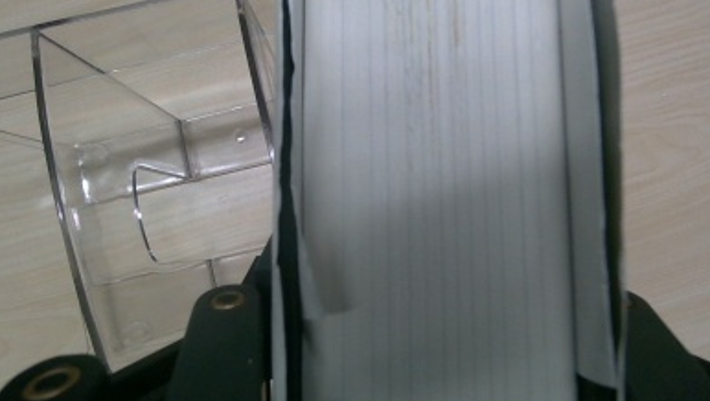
closer one? the spot at (661,197) / the spot at (423,50)
The spot at (423,50).
how far is it the spot at (188,162) to the spot at (190,8)
Give it in centimeters. Round it.
14 centimetres.
How far into the scene is the spot at (385,142), counting from the camera in centimeters? Round it.
7 centimetres.
Which one's nearer, the spot at (383,164) or the spot at (188,162)?
The spot at (383,164).
The spot at (348,317) is how far from the camera in centimeters? Round it.
7 centimetres.
If you measured straight from the spot at (348,317) to the spot at (423,50) with a ruler, what would you get in centimeters? Round it.
5 centimetres.
Estimate, in the real 3D scene, the distance from the spot at (661,197) to the spot at (385,142). Give it in centimeters. Round it.
29 centimetres.
